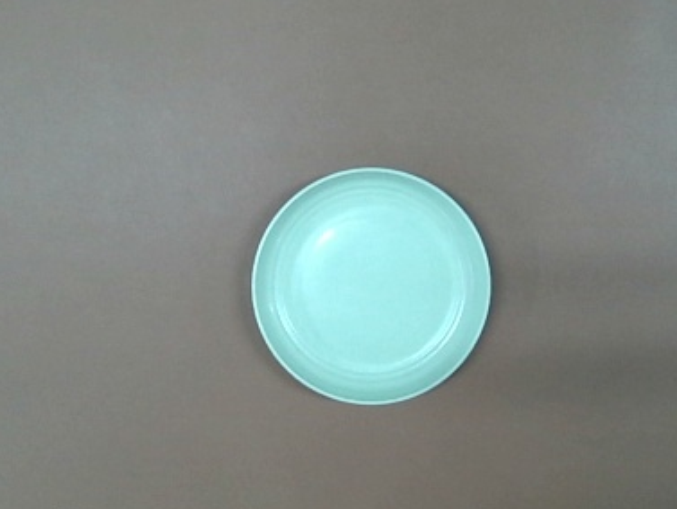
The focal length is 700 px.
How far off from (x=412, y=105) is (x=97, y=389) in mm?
374

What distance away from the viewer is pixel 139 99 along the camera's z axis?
60.5 centimetres

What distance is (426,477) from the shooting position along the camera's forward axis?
0.62 metres

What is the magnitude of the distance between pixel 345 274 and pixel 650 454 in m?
0.32

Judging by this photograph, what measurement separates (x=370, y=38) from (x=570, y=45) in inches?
6.58

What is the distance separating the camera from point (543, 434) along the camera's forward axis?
61.3 centimetres

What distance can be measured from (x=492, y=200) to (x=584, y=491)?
27.6cm

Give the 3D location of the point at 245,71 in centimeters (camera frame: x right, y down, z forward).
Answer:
(-7.9, -15.4, 60.0)

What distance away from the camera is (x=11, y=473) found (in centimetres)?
63.1

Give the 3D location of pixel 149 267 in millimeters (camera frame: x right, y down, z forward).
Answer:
(-166, 12, 614)

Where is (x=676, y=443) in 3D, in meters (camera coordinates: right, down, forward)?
(0.303, 0.169, 0.610)

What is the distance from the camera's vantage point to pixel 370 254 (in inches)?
23.70

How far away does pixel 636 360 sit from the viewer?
1.988 feet

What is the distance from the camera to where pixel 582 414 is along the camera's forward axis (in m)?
0.61

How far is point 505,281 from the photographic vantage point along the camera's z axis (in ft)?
1.98

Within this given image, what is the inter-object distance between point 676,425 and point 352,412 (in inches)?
11.38

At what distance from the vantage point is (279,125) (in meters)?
0.60

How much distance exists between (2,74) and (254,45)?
8.61 inches
